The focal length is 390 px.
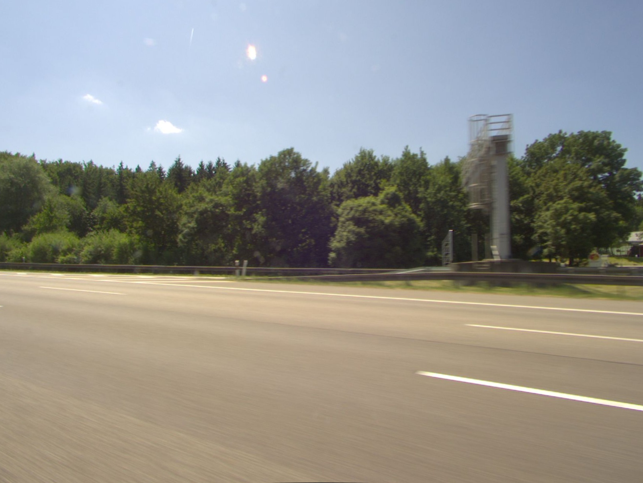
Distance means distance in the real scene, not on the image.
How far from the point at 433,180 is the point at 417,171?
367 centimetres

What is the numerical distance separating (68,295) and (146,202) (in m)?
30.8

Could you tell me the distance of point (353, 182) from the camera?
48.5 m

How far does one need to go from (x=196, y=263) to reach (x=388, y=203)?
63.1ft

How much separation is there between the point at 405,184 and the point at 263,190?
1821 centimetres

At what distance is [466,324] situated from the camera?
8393mm

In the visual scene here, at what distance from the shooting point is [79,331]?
24.3 ft

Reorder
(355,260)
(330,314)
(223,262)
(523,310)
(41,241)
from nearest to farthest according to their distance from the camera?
1. (330,314)
2. (523,310)
3. (355,260)
4. (223,262)
5. (41,241)

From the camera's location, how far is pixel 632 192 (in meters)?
51.2

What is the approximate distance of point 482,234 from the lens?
4476cm

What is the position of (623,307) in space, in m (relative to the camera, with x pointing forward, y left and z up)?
(11.25, -8.59, -1.81)

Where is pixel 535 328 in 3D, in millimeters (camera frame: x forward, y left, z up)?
(7845, -4258, -1665)

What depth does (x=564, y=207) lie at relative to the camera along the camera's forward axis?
141 feet

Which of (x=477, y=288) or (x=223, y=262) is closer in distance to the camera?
(x=477, y=288)

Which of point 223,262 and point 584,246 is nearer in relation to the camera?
point 223,262

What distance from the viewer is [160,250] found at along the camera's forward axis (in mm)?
43320

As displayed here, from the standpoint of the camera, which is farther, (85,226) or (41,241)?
(85,226)

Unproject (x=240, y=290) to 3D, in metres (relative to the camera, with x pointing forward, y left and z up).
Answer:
(16.17, 3.36, -1.92)

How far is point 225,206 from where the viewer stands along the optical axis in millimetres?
40953

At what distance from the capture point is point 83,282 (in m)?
19.7

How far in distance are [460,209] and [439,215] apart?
7.40 ft

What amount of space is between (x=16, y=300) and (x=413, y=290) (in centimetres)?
1379

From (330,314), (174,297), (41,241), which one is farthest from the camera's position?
(41,241)
